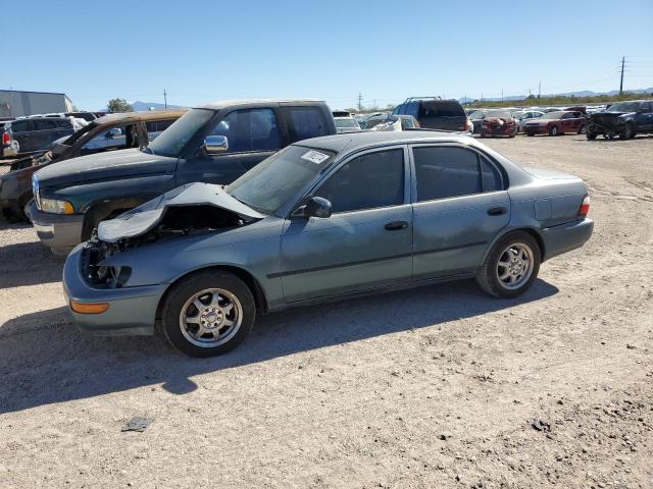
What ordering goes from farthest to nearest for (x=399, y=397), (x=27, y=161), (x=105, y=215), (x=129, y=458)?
(x=27, y=161) → (x=105, y=215) → (x=399, y=397) → (x=129, y=458)

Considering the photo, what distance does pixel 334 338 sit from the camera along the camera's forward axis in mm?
4387

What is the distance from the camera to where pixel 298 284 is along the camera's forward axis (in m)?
4.27

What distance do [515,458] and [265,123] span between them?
15.9 ft

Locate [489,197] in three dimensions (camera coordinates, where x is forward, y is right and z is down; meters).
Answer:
(4.93, 1.45, -0.42)

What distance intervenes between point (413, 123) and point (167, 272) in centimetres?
1313

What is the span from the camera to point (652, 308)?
15.9 ft

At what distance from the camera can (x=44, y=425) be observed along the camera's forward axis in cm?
327

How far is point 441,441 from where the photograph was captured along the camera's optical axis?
303 centimetres

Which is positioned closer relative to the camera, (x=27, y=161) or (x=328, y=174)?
(x=328, y=174)

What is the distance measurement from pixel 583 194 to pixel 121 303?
4325 millimetres

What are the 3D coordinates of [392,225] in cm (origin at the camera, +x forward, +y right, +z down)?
(450, 54, -15)

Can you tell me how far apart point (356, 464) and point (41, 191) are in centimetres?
474

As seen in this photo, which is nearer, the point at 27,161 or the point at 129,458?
the point at 129,458

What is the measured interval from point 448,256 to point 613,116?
2319 cm

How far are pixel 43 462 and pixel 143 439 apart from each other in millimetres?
507

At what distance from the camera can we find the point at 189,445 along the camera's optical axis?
3.05 metres

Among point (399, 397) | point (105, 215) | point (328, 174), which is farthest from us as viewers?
point (105, 215)

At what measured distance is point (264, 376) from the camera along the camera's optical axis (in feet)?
12.5

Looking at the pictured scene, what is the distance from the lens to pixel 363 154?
460 centimetres

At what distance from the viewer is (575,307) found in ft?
16.1

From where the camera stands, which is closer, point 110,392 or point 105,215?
point 110,392

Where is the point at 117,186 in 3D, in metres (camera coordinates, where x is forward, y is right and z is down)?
(5.96, -2.25, -0.62)
